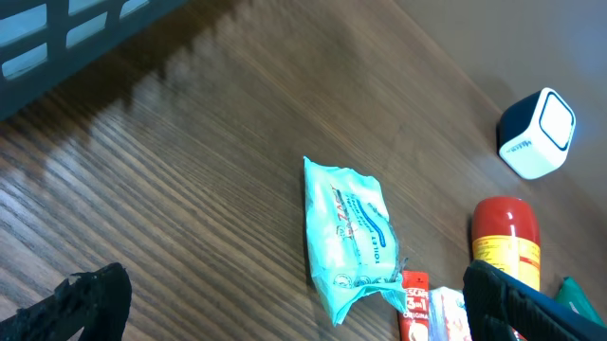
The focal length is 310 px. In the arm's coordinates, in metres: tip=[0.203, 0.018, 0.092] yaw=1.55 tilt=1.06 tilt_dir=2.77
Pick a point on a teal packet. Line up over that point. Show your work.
Teal packet: pixel (353, 242)
Spot straight below the gripper: (203, 307)
Offset right in the picture ≈ 0.083 m
Offset up in the picture ≈ 0.043 m
Picture right, in the arm's axes = (cos(yaw), sin(yaw)) = (cos(1.55), sin(1.55)) = (0.021, 1.000)
Picture up, in the arm's axes = (-sin(yaw), cos(yaw)) = (-1.000, 0.021)
Move = offset right × picture right + offset up × picture up = 0.083 × (0.021, 1.000) + 0.043 × (-1.000, 0.021) = (-0.041, 0.084) m
Goal = tip + move = (0.203, 0.018) + (-0.041, 0.084) = (0.162, 0.102) m
Distance to move = √((-0.041)² + 0.084²) = 0.093 m
Lined up before moving (within 0.02 m)? 0.093 ≥ 0.02, so no
